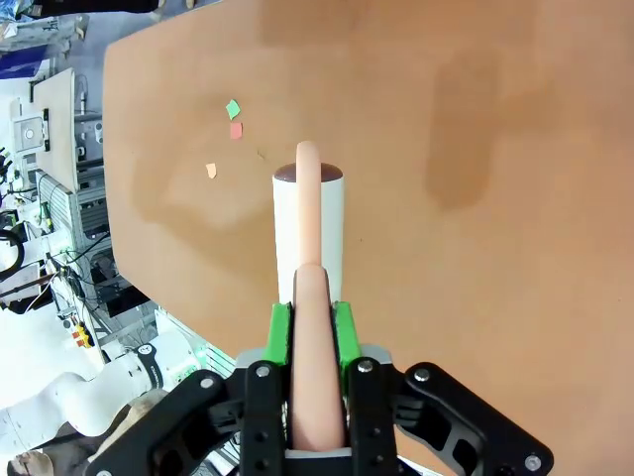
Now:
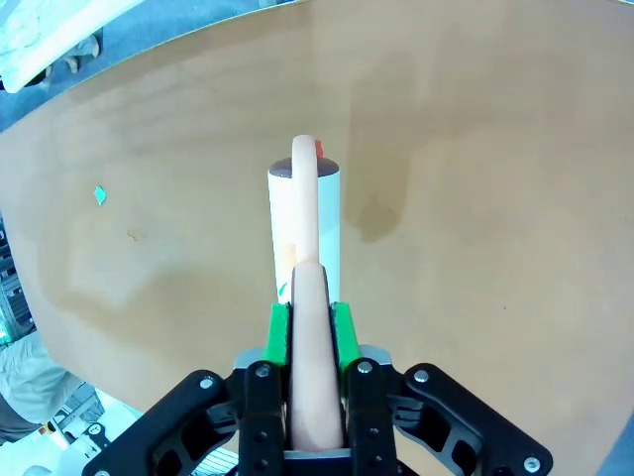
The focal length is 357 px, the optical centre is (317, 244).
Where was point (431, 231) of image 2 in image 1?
[575, 208]
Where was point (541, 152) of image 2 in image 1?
out of view
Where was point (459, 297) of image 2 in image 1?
[582, 278]
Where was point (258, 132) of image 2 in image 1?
[430, 77]
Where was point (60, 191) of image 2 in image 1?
[184, 101]
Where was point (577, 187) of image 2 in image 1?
out of view
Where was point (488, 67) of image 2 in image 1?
out of view
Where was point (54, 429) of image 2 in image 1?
[94, 344]
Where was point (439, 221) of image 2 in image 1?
[583, 201]
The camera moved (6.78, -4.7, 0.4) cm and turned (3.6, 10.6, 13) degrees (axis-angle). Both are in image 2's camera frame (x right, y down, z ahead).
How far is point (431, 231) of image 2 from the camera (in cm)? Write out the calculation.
Match in image 1: (575, 208)
Lens distortion: too large to triangulate
Estimated depth ≈ 28.8 cm
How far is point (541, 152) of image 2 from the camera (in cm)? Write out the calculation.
Match in image 1: out of view, so can't triangulate
Estimated depth ≈ 23.4 cm
